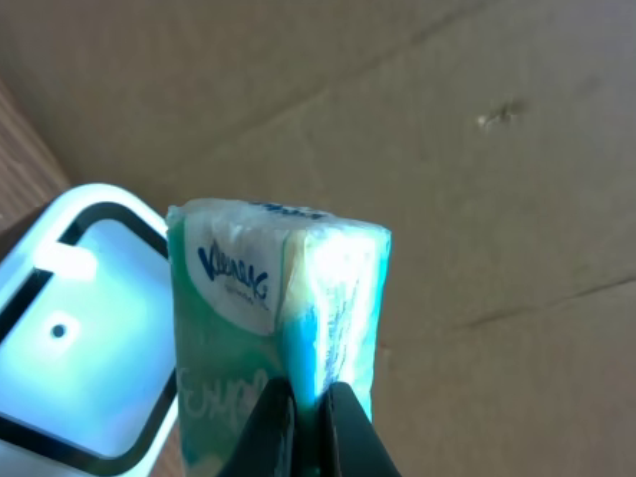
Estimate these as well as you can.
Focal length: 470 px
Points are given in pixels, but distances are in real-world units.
pixel <328, 362> → pixel <457, 171> length - 15 centimeters.
depth to pixel <328, 362> - 9 centimeters.
nearer the camera, pixel <183, 157> or pixel <457, 171> - Pixel <457, 171>.
depth to pixel <376, 29> - 20 centimeters.
which farther pixel <351, 72> vs pixel <247, 322> - Pixel <351, 72>.
distance camera to pixel <368, 167> - 23 centimeters.
dist pixel <351, 72> to pixel <368, 167> - 4 centimeters.
